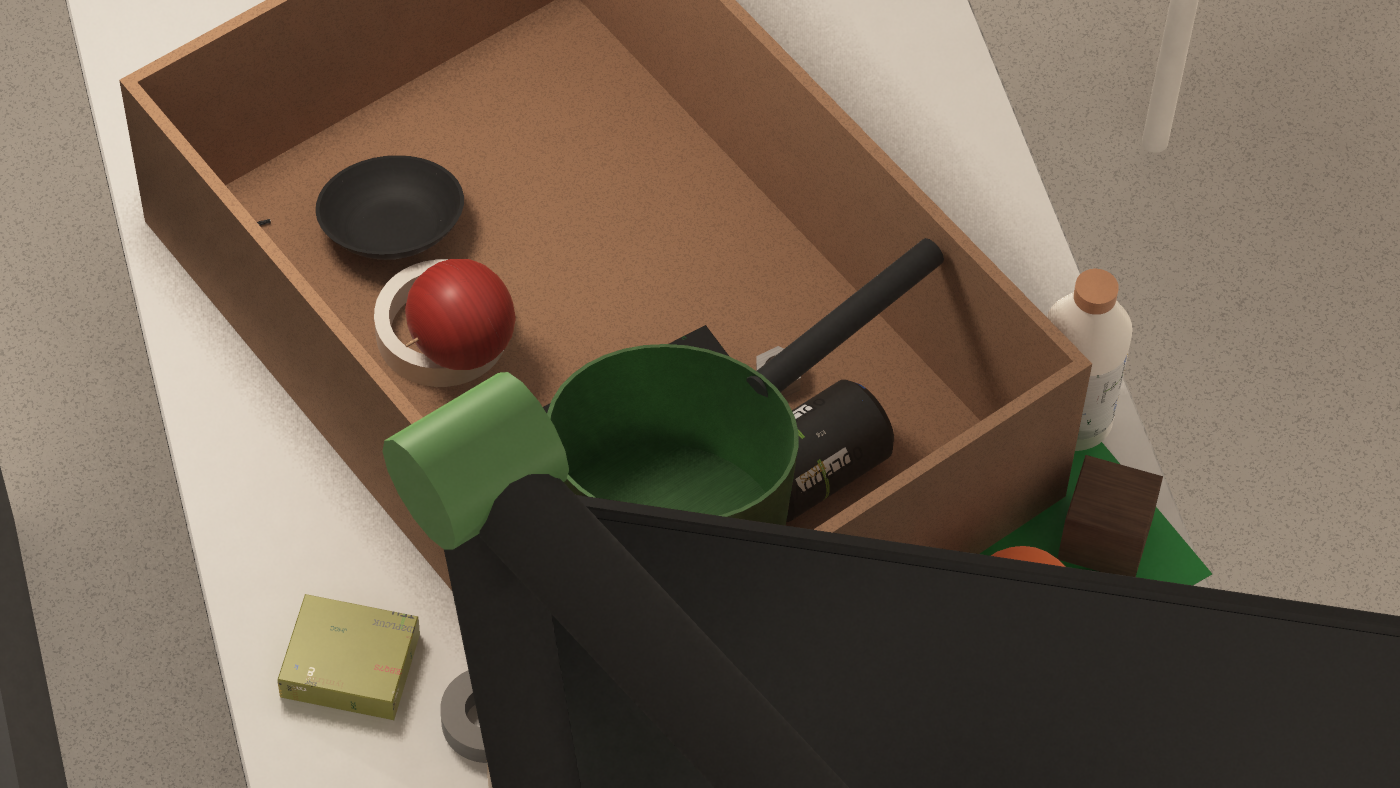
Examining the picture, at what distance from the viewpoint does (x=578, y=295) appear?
2653 mm

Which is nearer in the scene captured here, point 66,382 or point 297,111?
point 297,111

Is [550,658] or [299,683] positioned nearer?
[550,658]

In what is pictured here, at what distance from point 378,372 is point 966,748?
52.4cm

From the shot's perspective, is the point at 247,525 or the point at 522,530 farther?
the point at 247,525

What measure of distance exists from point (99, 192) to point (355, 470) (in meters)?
1.27

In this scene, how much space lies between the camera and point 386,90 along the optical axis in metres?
2.75

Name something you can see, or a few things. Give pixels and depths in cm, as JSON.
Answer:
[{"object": "cube", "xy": [1109, 517], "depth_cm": 249.1}, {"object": "bowl", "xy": [390, 206], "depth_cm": 268.9}]

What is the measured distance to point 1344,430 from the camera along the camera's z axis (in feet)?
11.84

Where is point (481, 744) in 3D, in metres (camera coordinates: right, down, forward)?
(-0.149, 0.238, 2.424)

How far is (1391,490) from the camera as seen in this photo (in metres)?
3.57

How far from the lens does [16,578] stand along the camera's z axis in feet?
10.44

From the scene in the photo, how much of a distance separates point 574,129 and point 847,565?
2.765 ft

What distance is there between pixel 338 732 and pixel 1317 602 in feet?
4.43

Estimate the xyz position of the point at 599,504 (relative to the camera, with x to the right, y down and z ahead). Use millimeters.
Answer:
(-55, 61, 1967)

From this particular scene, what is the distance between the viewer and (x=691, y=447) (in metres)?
2.50

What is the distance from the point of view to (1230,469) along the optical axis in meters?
3.58

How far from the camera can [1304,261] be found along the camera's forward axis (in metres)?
3.72
